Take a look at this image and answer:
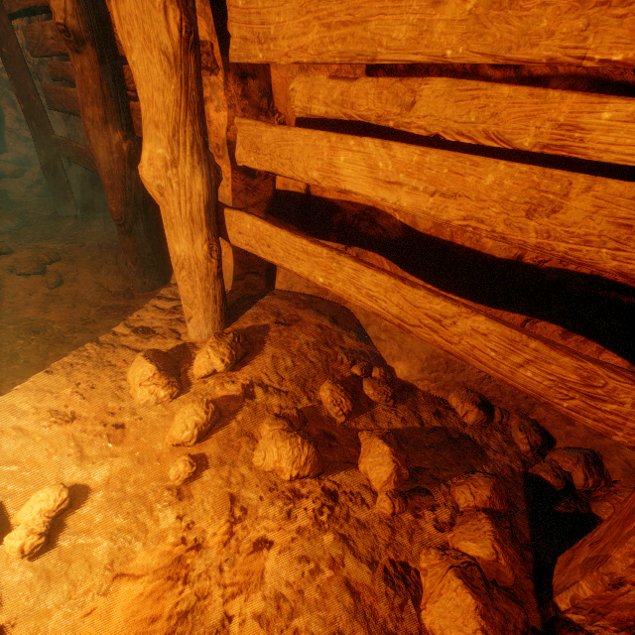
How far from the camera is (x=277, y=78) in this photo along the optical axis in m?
2.14

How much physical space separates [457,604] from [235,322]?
2183 millimetres

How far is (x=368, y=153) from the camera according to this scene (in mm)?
1324

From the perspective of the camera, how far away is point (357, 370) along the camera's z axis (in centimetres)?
236

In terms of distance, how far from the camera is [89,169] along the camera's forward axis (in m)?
3.58

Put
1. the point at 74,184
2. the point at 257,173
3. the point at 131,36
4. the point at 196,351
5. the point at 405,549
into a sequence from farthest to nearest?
1. the point at 74,184
2. the point at 257,173
3. the point at 196,351
4. the point at 131,36
5. the point at 405,549

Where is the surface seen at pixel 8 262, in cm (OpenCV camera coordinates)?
(-311, -55, 319)

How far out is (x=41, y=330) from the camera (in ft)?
8.12

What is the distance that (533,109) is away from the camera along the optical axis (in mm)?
934

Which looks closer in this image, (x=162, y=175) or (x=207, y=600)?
(x=207, y=600)

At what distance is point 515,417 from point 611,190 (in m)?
1.67

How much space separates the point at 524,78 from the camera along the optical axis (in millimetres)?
1244

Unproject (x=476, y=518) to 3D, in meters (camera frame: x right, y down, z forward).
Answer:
(0.72, 0.91, 1.44)

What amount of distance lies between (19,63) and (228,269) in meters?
3.56

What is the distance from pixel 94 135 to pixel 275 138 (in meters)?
1.75

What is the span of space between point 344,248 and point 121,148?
75.1 inches

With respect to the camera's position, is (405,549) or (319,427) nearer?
(405,549)

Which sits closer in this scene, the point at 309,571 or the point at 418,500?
the point at 309,571

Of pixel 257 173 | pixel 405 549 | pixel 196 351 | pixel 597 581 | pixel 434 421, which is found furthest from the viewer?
pixel 257 173

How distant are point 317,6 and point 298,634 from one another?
7.78ft

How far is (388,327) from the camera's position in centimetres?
251

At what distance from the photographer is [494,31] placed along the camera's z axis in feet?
3.02

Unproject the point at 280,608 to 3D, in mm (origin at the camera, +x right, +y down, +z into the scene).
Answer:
(-144, 1128, 1229)
